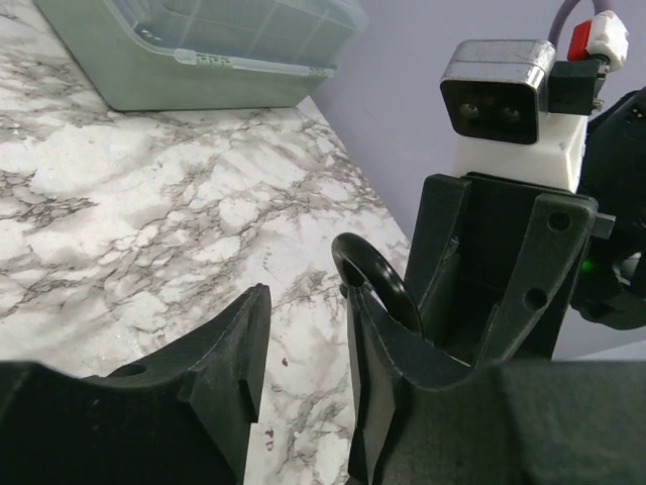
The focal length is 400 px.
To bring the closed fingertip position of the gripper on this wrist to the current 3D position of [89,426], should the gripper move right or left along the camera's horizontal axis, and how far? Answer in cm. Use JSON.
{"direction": "left", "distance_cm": 1.9}

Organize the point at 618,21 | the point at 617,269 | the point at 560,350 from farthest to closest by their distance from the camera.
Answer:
the point at 560,350
the point at 617,269
the point at 618,21

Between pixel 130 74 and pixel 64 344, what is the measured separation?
0.285 metres

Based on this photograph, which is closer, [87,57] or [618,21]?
[618,21]

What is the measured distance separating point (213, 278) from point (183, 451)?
1.285 feet

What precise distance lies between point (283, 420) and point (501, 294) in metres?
0.295

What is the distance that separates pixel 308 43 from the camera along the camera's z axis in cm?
59.2

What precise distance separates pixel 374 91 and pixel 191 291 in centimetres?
59.8

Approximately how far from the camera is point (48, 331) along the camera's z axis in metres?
0.307

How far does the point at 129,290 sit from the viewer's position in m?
0.369

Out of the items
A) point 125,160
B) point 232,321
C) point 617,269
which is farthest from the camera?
point 125,160

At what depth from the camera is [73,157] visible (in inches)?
15.76

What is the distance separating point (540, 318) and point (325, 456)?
321 mm

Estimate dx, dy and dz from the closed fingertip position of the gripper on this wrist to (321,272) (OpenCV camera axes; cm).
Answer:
(0.0, 1.7, 42.5)

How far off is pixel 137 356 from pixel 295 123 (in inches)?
21.13

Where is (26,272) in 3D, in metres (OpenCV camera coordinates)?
(-0.244, 0.020, 0.318)

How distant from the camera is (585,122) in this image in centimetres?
17.5

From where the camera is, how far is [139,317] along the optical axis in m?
0.362

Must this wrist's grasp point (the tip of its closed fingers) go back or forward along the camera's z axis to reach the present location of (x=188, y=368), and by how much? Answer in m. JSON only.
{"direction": "back", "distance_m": 0.074}

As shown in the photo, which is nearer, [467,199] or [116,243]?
[467,199]

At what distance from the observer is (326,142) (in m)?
0.803

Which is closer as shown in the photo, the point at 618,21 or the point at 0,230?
the point at 618,21

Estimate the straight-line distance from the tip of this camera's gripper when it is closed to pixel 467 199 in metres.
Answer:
0.097

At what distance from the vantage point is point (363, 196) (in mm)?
787

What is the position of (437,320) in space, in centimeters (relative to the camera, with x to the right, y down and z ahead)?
(5.5, 3.6, 19.7)

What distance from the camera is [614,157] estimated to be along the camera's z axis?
0.212 m

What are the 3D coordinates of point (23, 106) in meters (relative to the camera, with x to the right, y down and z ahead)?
(-0.304, -0.141, 0.393)
